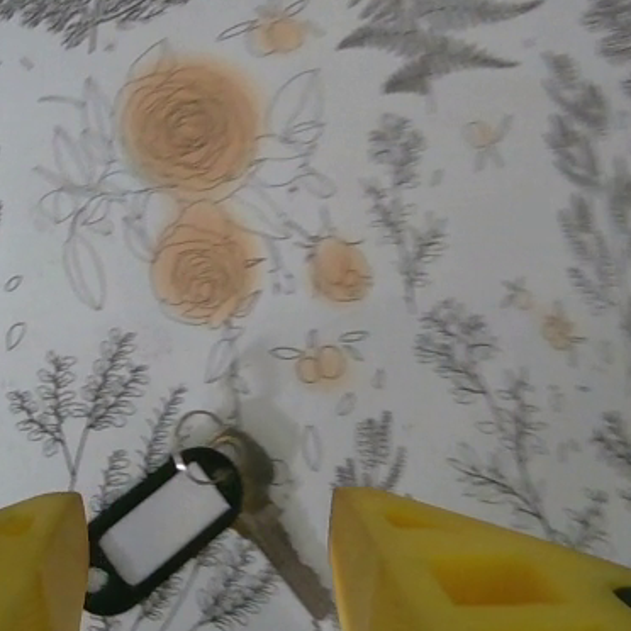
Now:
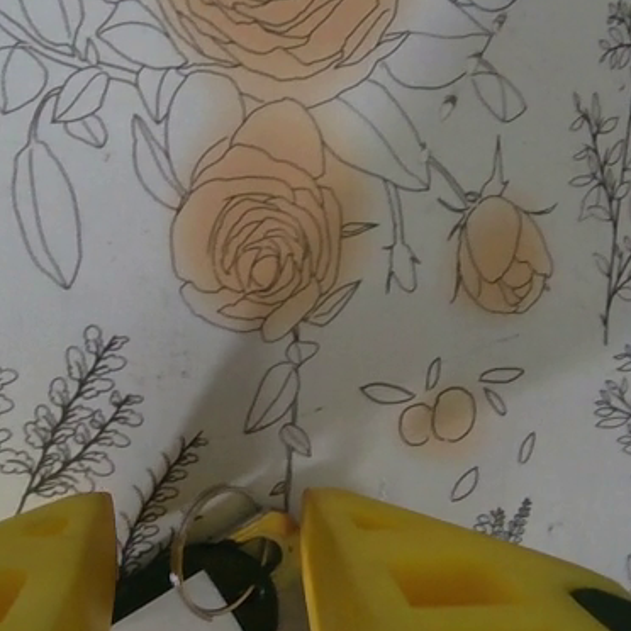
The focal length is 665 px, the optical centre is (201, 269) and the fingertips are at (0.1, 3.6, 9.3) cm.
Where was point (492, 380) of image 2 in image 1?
[348, 340]
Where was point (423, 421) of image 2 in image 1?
[312, 368]
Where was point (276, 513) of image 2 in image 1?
[233, 428]
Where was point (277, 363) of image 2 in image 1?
[219, 340]
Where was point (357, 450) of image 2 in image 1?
[275, 388]
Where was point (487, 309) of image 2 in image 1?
[336, 299]
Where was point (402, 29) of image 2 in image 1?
[260, 158]
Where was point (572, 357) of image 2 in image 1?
[393, 322]
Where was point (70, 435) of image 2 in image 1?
[107, 391]
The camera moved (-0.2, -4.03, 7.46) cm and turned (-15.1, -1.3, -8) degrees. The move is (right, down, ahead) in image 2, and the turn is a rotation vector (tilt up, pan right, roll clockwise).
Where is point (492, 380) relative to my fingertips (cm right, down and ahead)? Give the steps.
Match in image 1: (348, 340)
Lens distortion: small
Without the rotation = (348, 340) rotated by (15.1, 1.3, 8) degrees = (365, 185)
Disparity in y = 185 - 380 = -195 px
Pixels from centre = 185 - 269 = -84 px
Depth = (focal length * move down - pixels from centre * move ahead) / disparity = (665 * (-4.03) - (-84) * 7.46) / (-195) = (-2679.95 - (-626.64)) / (-195) = -2053.31 / (-195) = 10.5 cm
Right of the camera = (x - centre x) * depth / focal length = (492 - 201) * 10.5 / 665 = 4.6 cm
Down from the camera = (y - centre y) * depth / focal length = (380 - 269) * 10.5 / 665 = 1.8 cm
Offset = (right, down, depth) - fingertips = (4.6, 1.8, 10.5) - (0.1, 3.6, 9.3) = (4.5, -1.8, 1.2) cm
Is that point where the fingertips would close? no
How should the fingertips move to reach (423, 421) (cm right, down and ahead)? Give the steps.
Match in image 1: (312, 368)
Lens distortion: small
Without the rotation = (312, 368) rotated by (15.1, 1.3, 8) degrees = (324, 208)
Disparity in y = 208 - 421 = -213 px
Pixels from centre = 208 - 269 = -61 px
Depth = (focal length * move down - pixels from centre * move ahead) / disparity = (665 * (-4.03) - (-61) * 7.46) / (-213) = (-2679.95 - (-455.06)) / (-213) = -2224.89 / (-213) = 10.4 cm
Right of the camera = (x - centre x) * depth / focal length = (423 - 201) * 10.4 / 665 = 3.5 cm
Down from the camera = (y - centre y) * depth / focal length = (421 - 269) * 10.4 / 665 = 2.4 cm
Offset = (right, down, depth) - fingertips = (3.5, 2.4, 10.4) - (0.1, 3.6, 9.3) = (3.4, -1.2, 1.1) cm
Is that point where the fingertips would close? maybe
